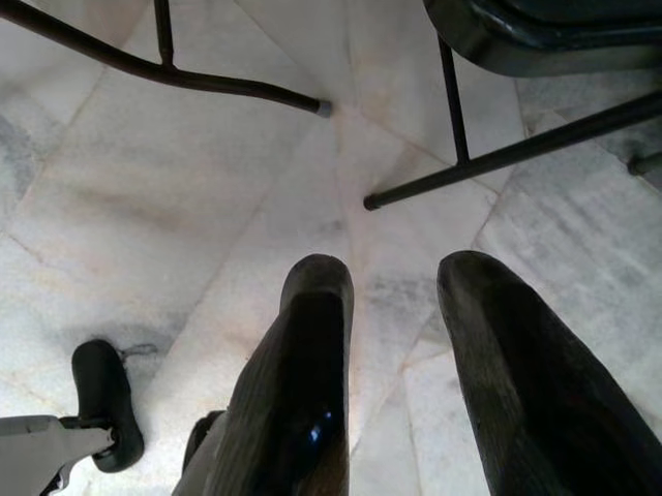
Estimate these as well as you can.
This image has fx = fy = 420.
1. whether point x=29, y=321 is farther from the viewer than point x=110, y=59
Yes or no?
yes
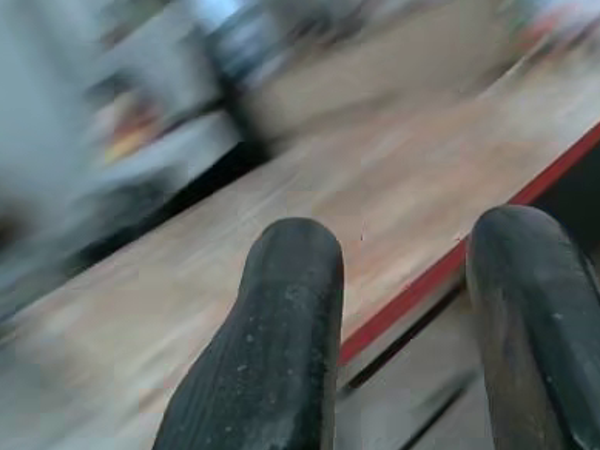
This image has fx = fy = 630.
2. whether point x=579, y=47 is farther from the viewer than point x=539, y=241
Yes or no?
yes
